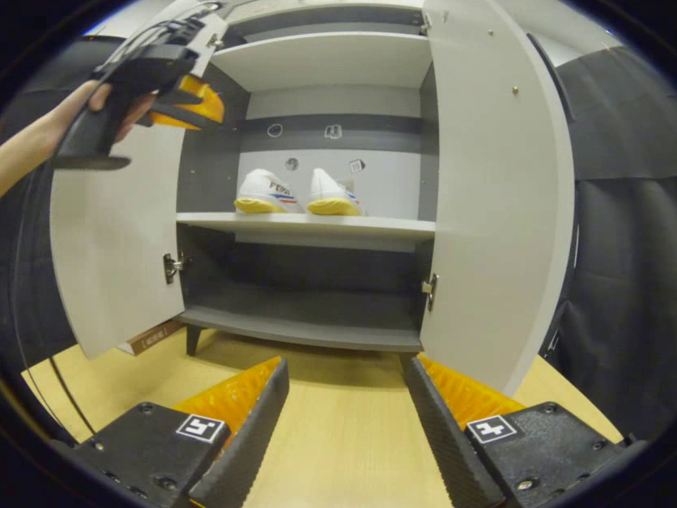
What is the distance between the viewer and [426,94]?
1.593 feet

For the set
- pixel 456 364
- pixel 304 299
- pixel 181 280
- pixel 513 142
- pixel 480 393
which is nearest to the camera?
pixel 480 393

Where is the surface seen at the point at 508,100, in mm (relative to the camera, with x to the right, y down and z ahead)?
(135, -142, 139)

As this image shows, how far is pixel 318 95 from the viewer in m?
0.620

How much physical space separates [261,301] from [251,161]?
450 millimetres

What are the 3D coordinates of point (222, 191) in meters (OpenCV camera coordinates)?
(-0.297, -0.182, 0.601)

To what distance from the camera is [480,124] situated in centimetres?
20.0

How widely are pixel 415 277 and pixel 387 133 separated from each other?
1.415 ft

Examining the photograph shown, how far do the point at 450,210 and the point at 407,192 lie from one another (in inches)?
14.13

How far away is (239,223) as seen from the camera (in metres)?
0.433

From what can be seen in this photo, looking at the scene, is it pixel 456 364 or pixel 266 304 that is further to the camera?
pixel 266 304

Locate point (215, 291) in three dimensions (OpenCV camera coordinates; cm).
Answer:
(-29.1, 9.7, 55.6)

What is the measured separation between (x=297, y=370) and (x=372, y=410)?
175 mm

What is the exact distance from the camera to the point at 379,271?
640mm

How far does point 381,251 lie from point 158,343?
24.02 inches

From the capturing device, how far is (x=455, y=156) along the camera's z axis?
11.01 inches

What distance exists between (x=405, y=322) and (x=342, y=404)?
0.196 m

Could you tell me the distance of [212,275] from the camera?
572 mm

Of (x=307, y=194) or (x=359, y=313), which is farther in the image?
(x=307, y=194)

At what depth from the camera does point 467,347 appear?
0.707 feet

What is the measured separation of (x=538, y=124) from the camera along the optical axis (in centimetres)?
11.1

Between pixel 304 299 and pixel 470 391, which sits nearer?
pixel 470 391

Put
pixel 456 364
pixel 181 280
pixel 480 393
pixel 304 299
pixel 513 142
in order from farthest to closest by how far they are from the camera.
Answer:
1. pixel 304 299
2. pixel 181 280
3. pixel 456 364
4. pixel 513 142
5. pixel 480 393
